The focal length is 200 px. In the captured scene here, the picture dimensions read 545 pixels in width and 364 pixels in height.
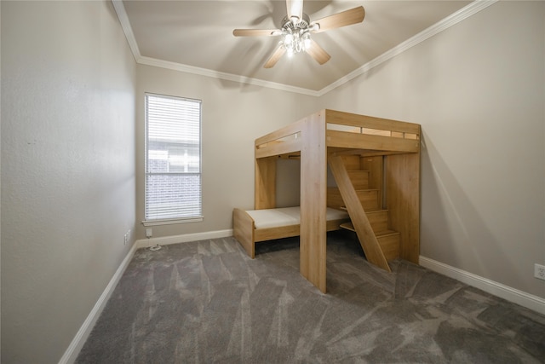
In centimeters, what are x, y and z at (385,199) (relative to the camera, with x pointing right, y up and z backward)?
(155, -23, -282)

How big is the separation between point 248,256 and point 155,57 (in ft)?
9.86

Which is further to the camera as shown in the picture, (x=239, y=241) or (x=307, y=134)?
(x=239, y=241)

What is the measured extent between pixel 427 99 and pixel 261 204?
2.67 m

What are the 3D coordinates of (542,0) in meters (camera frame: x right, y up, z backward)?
(2.08, 1.40, -1.58)

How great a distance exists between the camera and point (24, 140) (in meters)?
0.87

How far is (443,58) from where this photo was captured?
2174mm

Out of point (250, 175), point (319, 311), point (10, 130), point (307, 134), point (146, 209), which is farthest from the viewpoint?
point (250, 175)

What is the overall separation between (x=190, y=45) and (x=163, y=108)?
97cm

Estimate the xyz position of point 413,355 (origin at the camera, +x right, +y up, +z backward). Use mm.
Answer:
(838, -1028, -1217)

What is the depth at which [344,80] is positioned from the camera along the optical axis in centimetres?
344

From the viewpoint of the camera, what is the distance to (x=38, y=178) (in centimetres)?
95

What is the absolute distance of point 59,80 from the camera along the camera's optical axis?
110 cm

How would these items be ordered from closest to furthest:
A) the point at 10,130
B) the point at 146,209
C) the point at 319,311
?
the point at 10,130
the point at 319,311
the point at 146,209

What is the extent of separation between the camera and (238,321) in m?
1.49

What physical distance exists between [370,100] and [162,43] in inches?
114

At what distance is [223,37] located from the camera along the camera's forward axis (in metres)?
2.43

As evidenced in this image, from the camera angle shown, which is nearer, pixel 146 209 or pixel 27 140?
pixel 27 140

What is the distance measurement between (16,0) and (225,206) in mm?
2810

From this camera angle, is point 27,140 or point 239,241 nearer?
point 27,140

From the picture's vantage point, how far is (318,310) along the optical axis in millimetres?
1610

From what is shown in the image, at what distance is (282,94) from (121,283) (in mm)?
3576

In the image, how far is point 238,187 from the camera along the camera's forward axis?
348 cm
